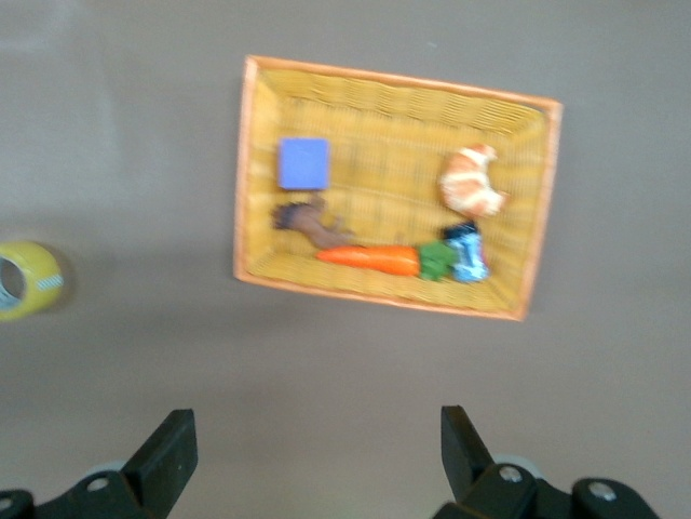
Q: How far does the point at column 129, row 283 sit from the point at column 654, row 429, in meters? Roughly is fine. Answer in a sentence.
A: In the real scene, the point at column 654, row 429 and the point at column 129, row 283 are separated by 0.84 m, point to point.
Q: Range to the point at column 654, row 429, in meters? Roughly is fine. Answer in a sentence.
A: In camera coordinates, the point at column 654, row 429 has a depth of 0.65 m.
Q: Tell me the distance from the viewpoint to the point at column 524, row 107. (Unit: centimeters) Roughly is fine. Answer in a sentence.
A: The distance between the lens and the point at column 524, row 107 is 53 cm.
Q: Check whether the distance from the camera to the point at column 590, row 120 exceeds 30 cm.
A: yes
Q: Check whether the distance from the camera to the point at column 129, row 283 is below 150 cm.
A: yes
